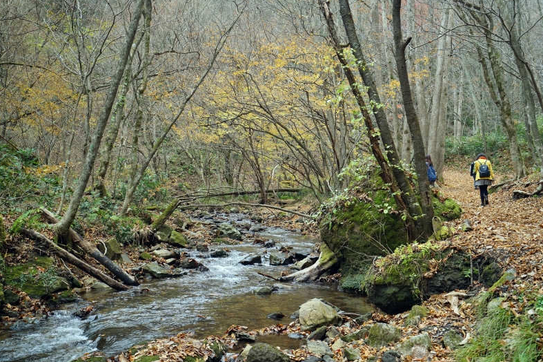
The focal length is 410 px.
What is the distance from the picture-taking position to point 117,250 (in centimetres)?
1061

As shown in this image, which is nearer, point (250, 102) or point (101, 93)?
point (250, 102)

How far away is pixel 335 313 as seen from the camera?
682 centimetres

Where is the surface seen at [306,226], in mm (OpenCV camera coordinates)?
(1191, 1554, 13794)

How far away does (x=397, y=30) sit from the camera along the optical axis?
762 cm

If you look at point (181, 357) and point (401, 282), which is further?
point (401, 282)

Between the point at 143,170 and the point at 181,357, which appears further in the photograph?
the point at 143,170

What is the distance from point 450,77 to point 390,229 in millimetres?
34539

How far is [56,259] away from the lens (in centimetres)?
875

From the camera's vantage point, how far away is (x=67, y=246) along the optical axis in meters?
9.09

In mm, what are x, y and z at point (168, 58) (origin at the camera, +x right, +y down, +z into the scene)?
(-4923, -5862, 19527)

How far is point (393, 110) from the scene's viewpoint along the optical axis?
1767 centimetres

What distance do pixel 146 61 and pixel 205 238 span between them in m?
6.70

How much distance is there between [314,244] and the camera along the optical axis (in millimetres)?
14191

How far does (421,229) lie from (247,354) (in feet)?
14.2

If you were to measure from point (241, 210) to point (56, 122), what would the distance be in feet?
34.7

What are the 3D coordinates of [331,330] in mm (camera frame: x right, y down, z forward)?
(922, 2295, 6257)

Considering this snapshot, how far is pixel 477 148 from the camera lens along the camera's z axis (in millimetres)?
32302

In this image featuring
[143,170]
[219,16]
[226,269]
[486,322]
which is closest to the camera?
[486,322]

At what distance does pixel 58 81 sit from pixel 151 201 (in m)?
6.03

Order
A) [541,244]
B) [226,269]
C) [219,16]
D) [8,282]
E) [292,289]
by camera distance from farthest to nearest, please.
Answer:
[219,16] → [226,269] → [292,289] → [8,282] → [541,244]

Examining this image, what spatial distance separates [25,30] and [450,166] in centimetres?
2967

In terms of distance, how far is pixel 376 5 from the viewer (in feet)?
59.1
